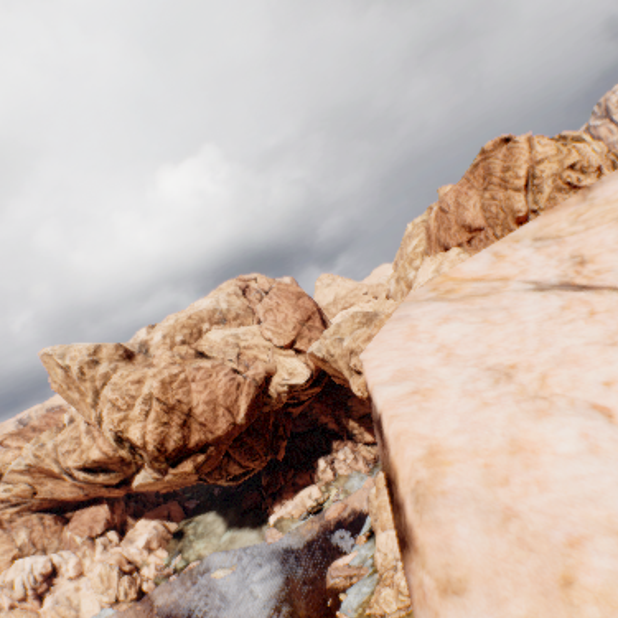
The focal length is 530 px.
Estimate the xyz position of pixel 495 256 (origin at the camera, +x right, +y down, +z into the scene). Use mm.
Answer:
(2907, -769, 8693)

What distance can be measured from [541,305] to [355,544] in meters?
69.3

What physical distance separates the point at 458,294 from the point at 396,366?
6.24 ft

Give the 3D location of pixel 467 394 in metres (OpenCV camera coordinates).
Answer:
(1.71, 0.97, 5.83)

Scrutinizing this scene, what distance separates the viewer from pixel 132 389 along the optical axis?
242 feet

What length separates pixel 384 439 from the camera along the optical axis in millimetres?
5815

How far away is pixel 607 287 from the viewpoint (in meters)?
7.10

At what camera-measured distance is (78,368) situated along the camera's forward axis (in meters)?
76.4

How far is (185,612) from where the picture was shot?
233ft

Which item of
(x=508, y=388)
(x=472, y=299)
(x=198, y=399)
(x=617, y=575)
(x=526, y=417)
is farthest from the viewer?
(x=198, y=399)

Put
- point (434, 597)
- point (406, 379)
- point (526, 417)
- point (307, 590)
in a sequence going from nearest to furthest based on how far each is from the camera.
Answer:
1. point (434, 597)
2. point (526, 417)
3. point (406, 379)
4. point (307, 590)

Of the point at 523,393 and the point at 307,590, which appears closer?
the point at 523,393

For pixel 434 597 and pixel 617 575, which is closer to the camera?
pixel 617 575

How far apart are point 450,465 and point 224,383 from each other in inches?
2863

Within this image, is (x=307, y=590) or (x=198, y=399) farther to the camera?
(x=198, y=399)

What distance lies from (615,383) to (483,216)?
6508cm

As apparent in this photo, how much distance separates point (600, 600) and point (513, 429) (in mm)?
1683

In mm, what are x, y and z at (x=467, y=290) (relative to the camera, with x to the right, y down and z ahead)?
(2283, -210, 7957)

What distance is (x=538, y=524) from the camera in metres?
4.43

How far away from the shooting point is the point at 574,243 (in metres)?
8.37

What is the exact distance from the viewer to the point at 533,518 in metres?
4.49

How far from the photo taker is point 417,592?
4.57 m

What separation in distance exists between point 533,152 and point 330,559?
55.8 meters
